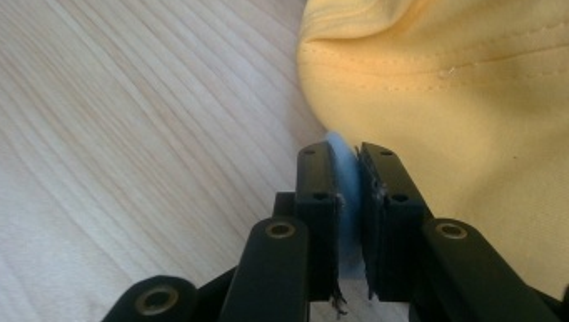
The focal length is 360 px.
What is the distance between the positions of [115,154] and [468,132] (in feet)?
0.449

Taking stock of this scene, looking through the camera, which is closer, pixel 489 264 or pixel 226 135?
pixel 489 264

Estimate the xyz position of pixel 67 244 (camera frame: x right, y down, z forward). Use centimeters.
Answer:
(-7.0, 2.7, 12.2)

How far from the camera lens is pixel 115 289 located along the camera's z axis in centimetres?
11.8

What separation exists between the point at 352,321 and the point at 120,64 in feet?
0.432

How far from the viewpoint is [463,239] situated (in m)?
0.067

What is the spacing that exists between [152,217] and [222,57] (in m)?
0.072

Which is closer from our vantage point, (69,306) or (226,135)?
(69,306)

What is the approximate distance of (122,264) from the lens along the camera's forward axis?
0.121 metres

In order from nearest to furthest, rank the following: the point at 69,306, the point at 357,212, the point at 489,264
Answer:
the point at 489,264, the point at 357,212, the point at 69,306

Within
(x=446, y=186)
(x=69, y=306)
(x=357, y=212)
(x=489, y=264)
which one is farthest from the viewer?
(x=446, y=186)

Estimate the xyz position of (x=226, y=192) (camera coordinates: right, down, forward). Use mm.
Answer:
(-21, 11, 134)

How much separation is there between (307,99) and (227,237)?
0.060 meters

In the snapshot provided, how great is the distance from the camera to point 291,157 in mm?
142

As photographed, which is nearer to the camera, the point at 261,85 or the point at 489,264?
the point at 489,264

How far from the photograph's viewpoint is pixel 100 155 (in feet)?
0.440

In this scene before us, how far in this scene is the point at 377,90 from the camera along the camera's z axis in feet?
0.490

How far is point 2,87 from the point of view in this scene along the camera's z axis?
140 millimetres

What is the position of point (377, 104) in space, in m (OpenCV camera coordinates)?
(0.039, -0.023, 0.148)

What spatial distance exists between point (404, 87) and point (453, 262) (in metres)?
0.104

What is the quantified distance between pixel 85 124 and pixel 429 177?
0.433 feet

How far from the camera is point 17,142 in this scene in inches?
5.23

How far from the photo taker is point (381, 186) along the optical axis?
8.2 cm
